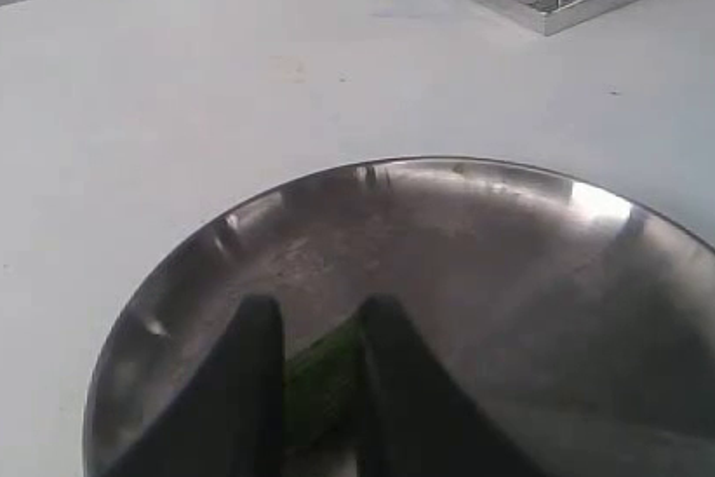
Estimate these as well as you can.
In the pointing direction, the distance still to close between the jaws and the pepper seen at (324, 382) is 16 cm.
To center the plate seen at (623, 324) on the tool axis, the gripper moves 12 cm right and 12 cm down.
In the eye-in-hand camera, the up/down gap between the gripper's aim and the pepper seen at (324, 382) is 12 cm down.
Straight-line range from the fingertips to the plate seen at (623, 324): 25 cm.
